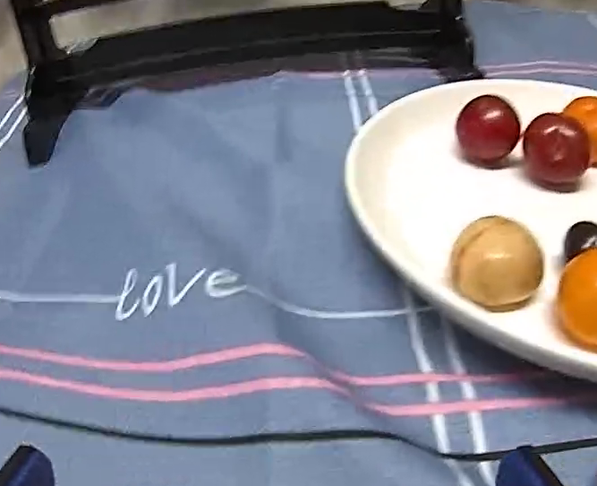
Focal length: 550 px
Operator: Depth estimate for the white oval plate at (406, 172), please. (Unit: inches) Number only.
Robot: 11.5
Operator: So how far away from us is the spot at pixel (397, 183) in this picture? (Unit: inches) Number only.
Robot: 11.1
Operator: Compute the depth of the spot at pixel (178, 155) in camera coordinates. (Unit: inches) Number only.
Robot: 13.5
